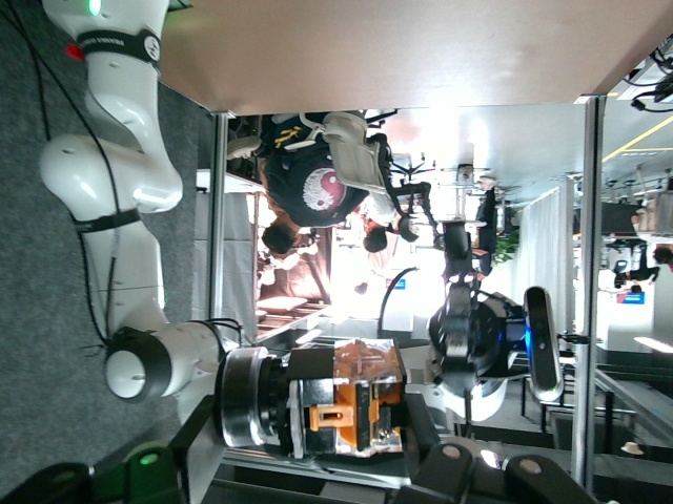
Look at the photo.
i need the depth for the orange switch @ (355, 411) ~0.138 metres.
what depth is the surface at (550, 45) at ~0.911 metres.
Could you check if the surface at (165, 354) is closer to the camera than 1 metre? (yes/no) Yes.
